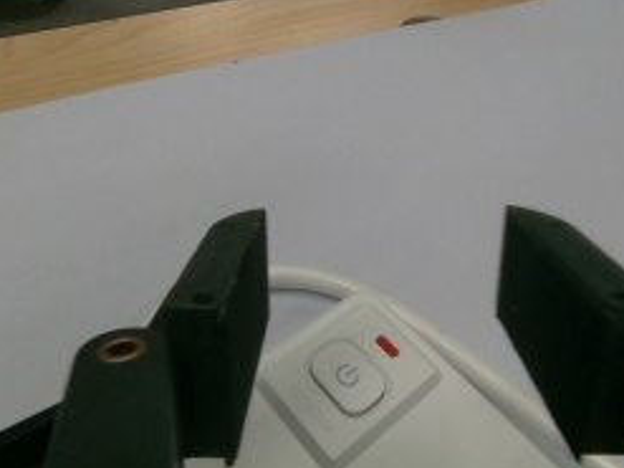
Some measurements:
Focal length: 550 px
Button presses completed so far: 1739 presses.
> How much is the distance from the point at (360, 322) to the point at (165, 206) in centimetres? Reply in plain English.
Best guess: 9.3cm.
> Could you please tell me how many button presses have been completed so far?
1739 presses
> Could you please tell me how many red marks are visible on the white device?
There is one red mark on the white device.
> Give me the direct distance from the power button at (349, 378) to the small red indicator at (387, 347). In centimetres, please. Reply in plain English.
Straight line: 1.3cm.
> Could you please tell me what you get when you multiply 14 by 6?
It is 84
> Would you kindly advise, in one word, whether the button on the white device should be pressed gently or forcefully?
Gently
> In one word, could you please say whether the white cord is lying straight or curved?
Curved
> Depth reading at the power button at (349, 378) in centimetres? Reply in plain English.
13.4cm, roughly.
